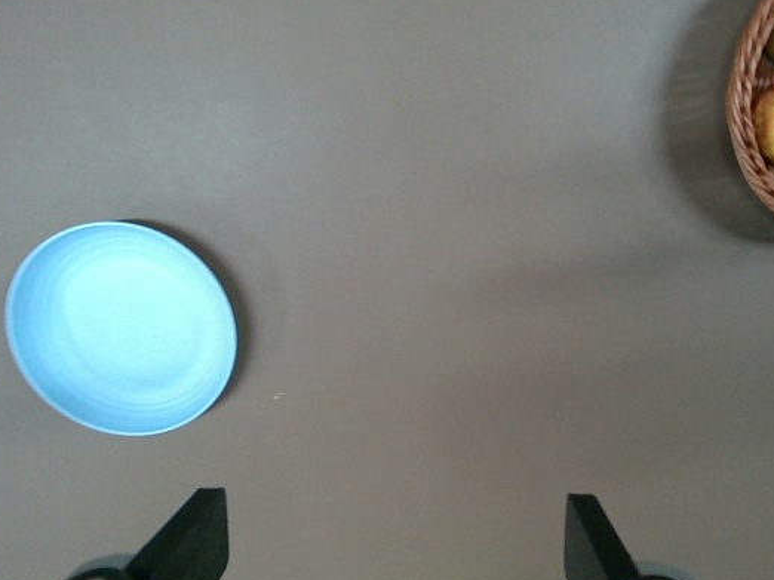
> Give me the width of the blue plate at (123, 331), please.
7.8 inches
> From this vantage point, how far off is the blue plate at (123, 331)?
20.7 inches
